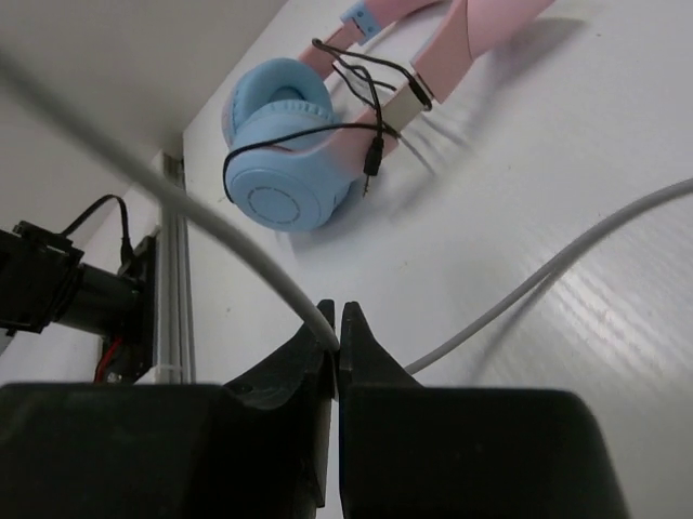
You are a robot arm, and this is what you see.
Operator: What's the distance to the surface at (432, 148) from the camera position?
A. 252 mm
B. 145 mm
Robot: A
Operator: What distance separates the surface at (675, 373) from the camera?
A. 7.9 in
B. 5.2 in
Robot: B
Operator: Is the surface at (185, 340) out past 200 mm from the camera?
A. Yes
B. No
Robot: A
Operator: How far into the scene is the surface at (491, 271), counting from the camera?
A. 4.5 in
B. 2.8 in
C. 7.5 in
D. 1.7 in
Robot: C
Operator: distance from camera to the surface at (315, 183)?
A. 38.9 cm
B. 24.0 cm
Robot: B
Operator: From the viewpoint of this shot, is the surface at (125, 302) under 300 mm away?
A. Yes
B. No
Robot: B
